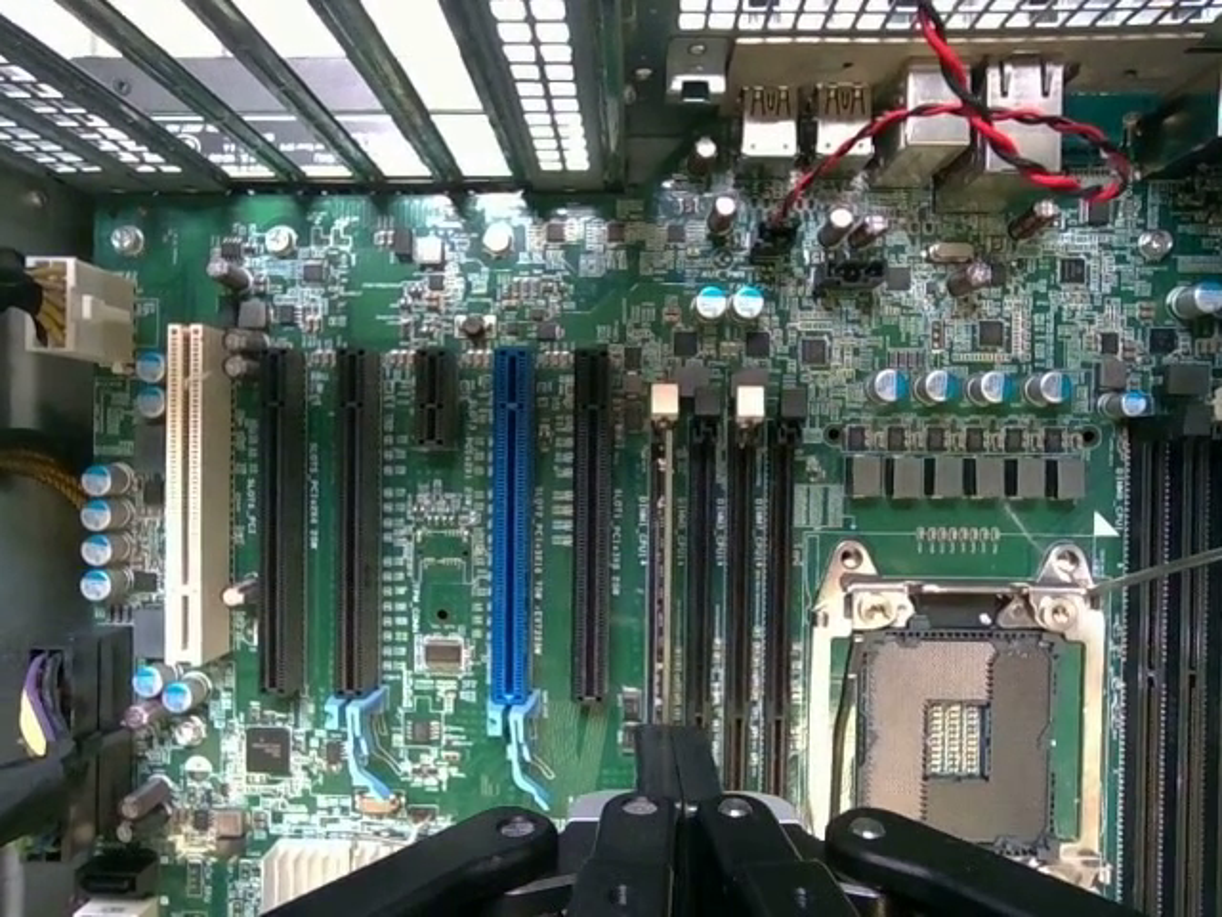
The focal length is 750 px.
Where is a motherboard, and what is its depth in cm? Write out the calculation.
Pixel: (485, 486)
Edge pixels: (86, 551), (1130, 529)
Size in pixels = √((1130 − 86)² + (551 − 529)²) = 1044 px
Actual size ≈ 27.2 cm
Distance from the camera = focal length × actual size ÷ size in pixels = 750 × 27.2 ÷ 1044 = 19.5 cm
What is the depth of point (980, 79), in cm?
16.7
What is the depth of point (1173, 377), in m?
0.19
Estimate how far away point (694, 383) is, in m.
0.19
